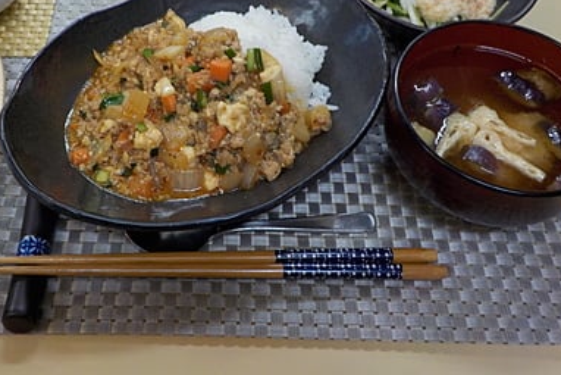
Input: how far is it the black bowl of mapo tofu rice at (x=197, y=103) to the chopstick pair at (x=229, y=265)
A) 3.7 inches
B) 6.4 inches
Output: A
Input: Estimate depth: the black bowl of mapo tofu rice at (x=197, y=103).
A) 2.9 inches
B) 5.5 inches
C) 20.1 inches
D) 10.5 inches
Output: C
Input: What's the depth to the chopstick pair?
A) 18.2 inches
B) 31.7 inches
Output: A
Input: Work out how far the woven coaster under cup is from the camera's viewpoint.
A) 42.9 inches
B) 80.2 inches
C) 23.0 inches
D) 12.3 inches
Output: C
